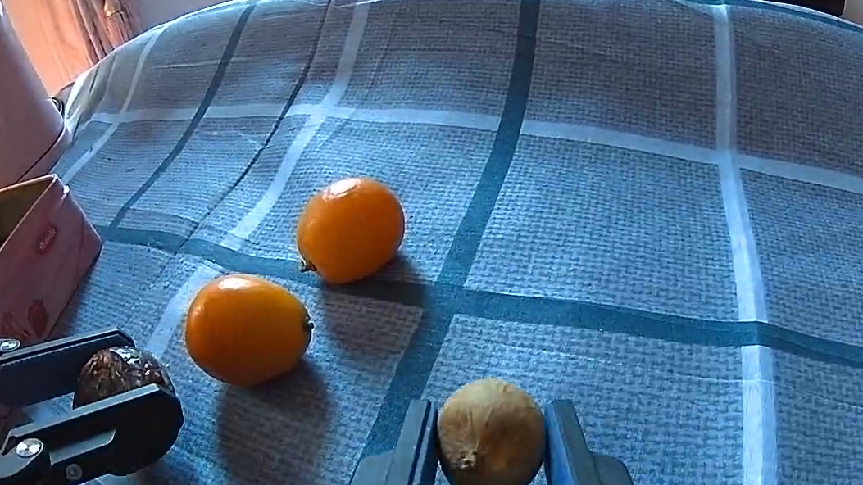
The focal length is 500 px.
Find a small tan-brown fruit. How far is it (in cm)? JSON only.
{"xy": [493, 438], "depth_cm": 10.5}
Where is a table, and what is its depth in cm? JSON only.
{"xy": [644, 129], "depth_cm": 22.3}
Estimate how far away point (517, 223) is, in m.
0.19
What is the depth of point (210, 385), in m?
0.15
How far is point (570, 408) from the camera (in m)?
0.11
